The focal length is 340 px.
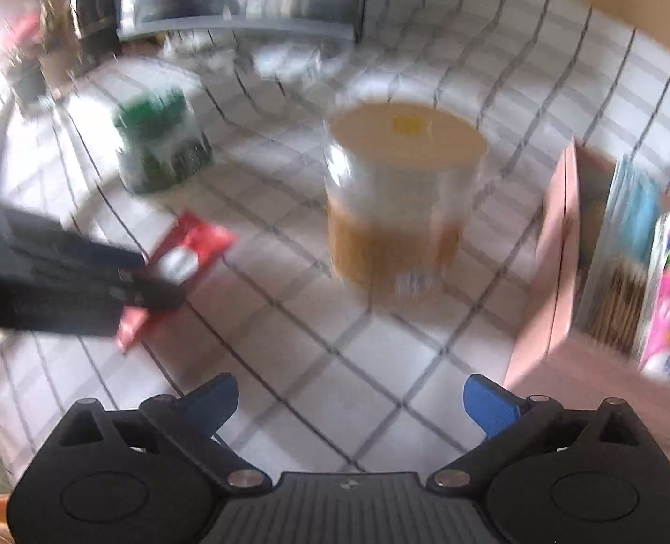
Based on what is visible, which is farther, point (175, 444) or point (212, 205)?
point (212, 205)

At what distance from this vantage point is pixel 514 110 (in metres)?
0.276

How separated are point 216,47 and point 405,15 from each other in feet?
0.989

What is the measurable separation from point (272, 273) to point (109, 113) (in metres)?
0.347

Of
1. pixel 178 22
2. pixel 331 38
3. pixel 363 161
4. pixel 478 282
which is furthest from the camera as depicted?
pixel 178 22

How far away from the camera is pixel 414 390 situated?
0.189 metres

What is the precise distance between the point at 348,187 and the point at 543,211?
0.659 feet

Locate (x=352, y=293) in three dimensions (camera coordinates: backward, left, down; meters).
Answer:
(-0.231, -0.012, 0.014)

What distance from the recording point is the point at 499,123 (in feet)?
0.936

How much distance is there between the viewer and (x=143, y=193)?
0.277 metres

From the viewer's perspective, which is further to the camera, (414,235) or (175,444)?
(414,235)

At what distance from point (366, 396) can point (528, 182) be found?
23.6 centimetres

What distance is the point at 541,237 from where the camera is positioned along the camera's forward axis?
0.232 metres

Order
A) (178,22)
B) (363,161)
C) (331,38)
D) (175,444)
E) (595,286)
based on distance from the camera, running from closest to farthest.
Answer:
(175,444) < (363,161) < (595,286) < (331,38) < (178,22)

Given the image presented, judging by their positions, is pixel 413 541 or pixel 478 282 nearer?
pixel 413 541

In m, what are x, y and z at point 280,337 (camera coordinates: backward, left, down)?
(-0.212, 0.033, 0.040)

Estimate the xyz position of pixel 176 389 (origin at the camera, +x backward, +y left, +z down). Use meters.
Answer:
(-0.186, 0.095, 0.068)

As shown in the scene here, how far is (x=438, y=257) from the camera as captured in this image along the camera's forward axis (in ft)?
0.573

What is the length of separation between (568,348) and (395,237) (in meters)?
0.094

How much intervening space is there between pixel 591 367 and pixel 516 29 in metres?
0.319

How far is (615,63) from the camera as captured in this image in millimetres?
197

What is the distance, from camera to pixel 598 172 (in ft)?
0.697

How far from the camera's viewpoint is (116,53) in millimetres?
597
